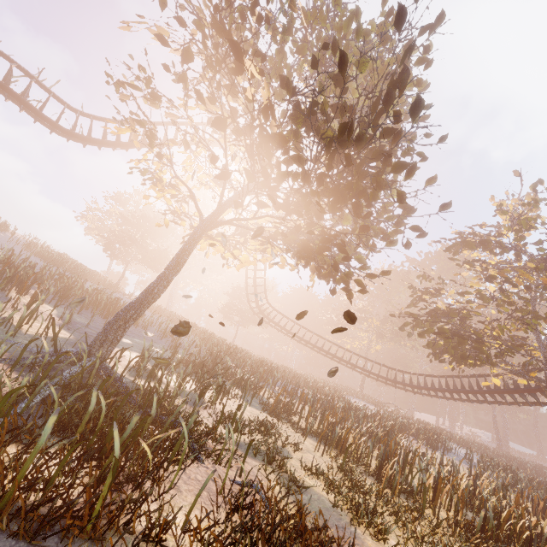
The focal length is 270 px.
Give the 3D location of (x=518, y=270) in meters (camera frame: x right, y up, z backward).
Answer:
(13.44, 0.16, -15.02)

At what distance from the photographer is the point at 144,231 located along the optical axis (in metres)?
36.4

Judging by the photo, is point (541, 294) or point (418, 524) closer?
point (418, 524)

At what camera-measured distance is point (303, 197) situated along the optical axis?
7.23 m

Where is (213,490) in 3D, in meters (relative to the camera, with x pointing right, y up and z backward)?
(-1.07, -3.84, -4.84)

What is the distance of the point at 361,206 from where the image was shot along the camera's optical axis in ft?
22.1

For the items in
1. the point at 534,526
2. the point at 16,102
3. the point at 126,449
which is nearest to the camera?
the point at 126,449

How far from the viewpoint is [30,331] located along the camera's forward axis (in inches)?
336

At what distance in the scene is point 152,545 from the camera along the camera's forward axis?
9.70 ft

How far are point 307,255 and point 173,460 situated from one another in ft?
23.4

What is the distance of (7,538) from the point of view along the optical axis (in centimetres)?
264

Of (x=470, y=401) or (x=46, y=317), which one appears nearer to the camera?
(x=46, y=317)

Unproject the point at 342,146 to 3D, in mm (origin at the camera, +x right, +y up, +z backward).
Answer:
(1656, 3054, -6582)

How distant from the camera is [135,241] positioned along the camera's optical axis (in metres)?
34.6

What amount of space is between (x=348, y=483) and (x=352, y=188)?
26.3ft

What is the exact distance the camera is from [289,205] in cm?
777

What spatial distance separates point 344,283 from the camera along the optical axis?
1082cm

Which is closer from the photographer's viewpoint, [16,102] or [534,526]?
[534,526]

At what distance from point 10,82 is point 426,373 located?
92.9 metres

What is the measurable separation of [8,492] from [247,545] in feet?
9.22

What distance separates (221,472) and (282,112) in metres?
10.9

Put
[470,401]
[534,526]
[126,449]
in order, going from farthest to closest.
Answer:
1. [470,401]
2. [534,526]
3. [126,449]

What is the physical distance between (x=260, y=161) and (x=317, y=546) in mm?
7366
